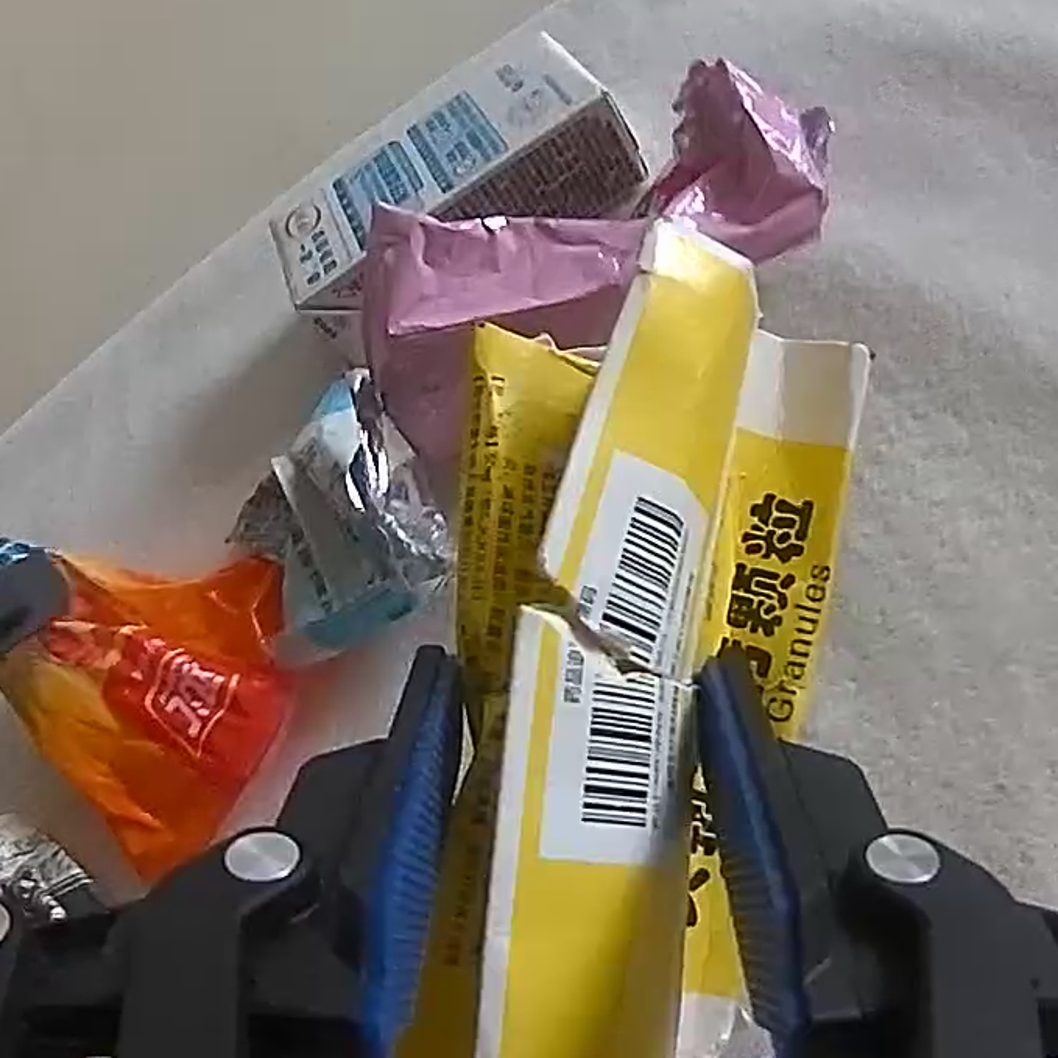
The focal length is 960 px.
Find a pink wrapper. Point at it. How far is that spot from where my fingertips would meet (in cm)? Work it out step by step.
Where the fingertips would meet: at (583, 708), depth ~ 12.9 cm
Pink wrapper: at (742, 178), depth ~ 24.4 cm
Ahead = object depth - fingertip depth = 24.4 - 12.9 = 11.5 cm
Right of the fingertips ~ 4.3 cm
Down from the fingertips ~ -10.7 cm
Total distance = sqrt(ahead**2 + right**2 + down**2) = sqrt(11.5**2 + 4.3**2 + (-10.7)**2) = 16.3 cm
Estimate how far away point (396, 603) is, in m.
0.227
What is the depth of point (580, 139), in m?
0.269
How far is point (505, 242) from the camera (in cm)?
25.0
